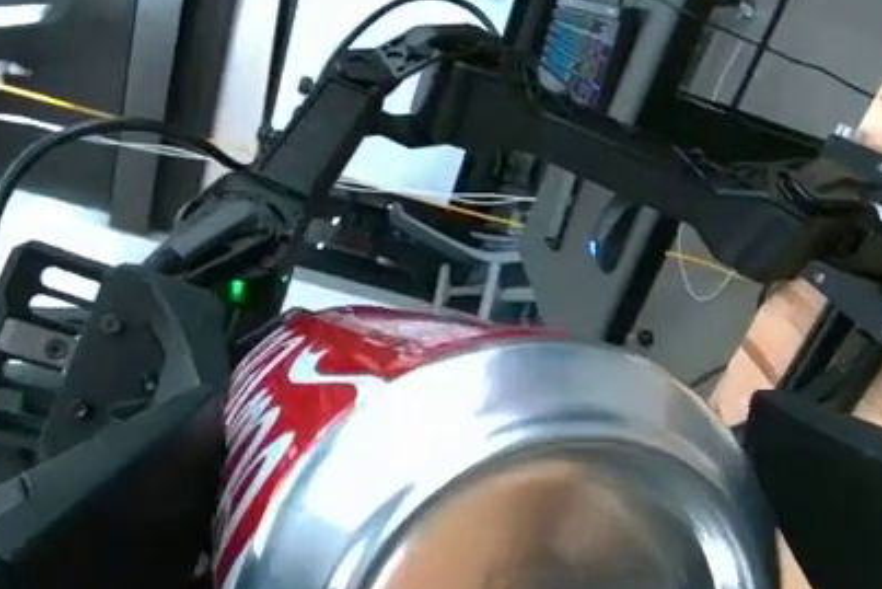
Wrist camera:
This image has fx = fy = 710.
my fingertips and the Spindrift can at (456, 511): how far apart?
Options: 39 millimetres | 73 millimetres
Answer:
39 millimetres
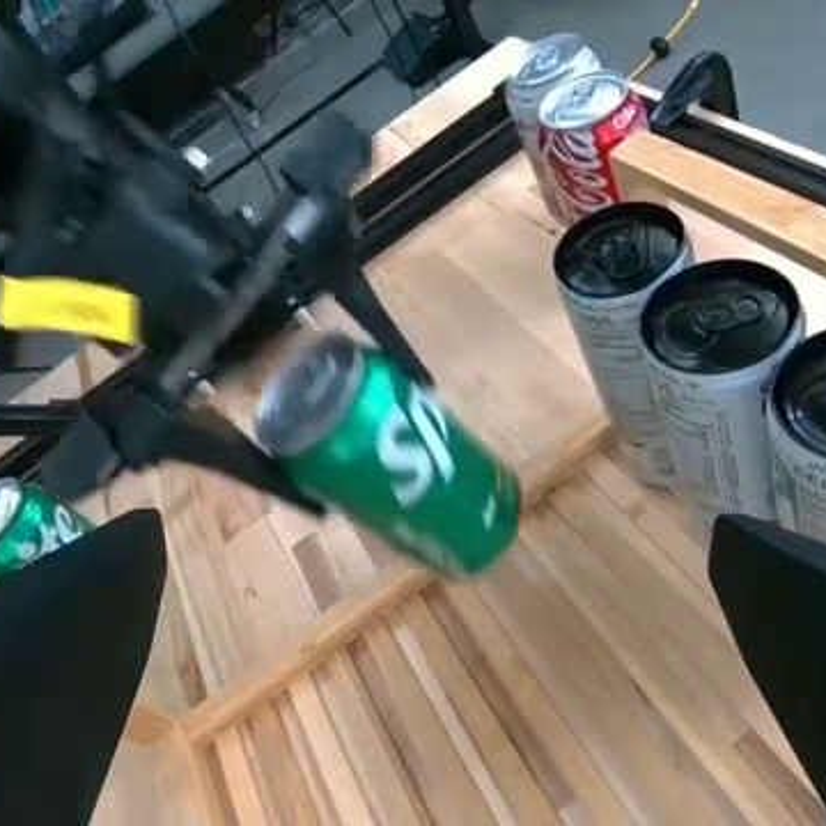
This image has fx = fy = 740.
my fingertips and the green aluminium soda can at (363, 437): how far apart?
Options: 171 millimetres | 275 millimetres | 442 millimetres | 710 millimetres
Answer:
171 millimetres
